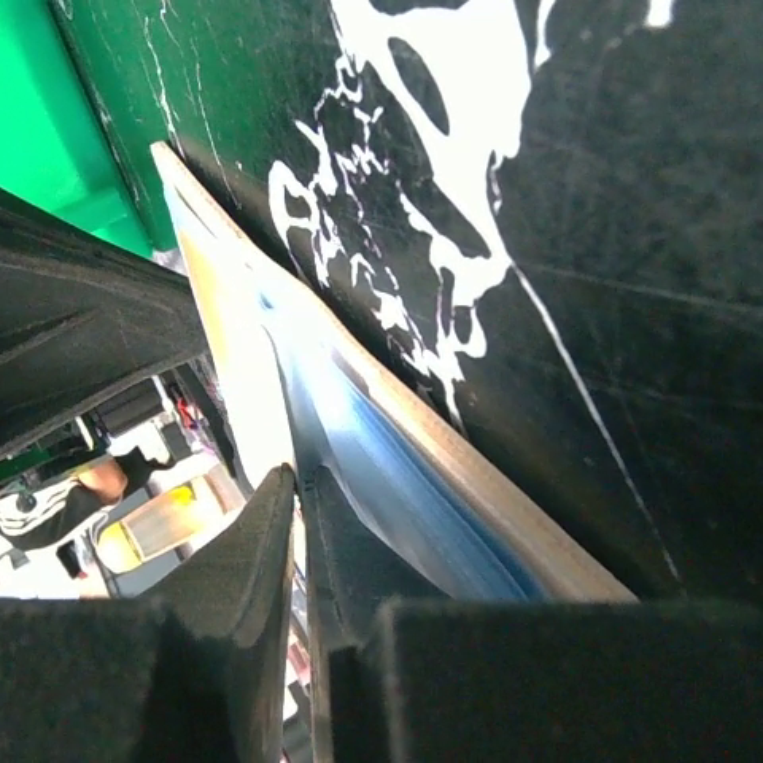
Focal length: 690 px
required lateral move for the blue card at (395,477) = right
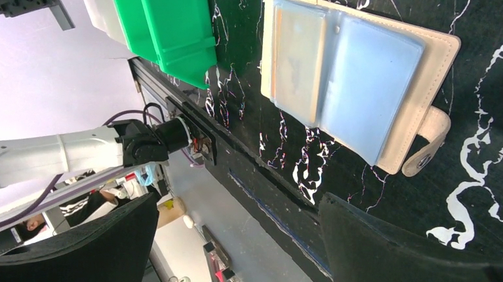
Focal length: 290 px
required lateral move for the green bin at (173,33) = left
